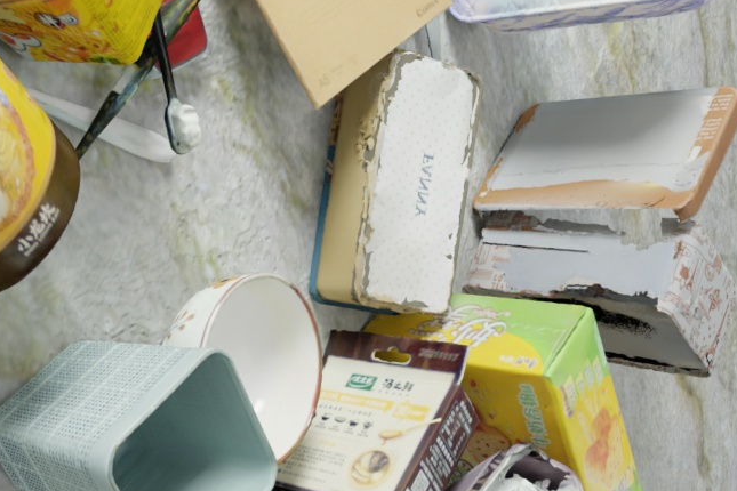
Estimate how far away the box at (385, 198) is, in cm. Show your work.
Edge pixels: (416, 52), (376, 310)
Actual size ~ 17.6 cm
Size in the image = sqrt((416 - 376)**2 + (310 - 52)**2) = 261 px
Focal length ~ 1050 px
Depth = focal length * actual size / size in the image = 1050 * 17.6 / 261 = 70.8 cm
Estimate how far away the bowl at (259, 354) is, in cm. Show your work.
Edge pixels: (193, 294), (312, 418)
Actual size ~ 10.0 cm
Size in the image = sqrt((312 - 193)**2 + (418 - 294)**2) = 172 px
Depth = focal length * actual size / size in the image = 1050 * 10.0 / 172 = 61.0 cm
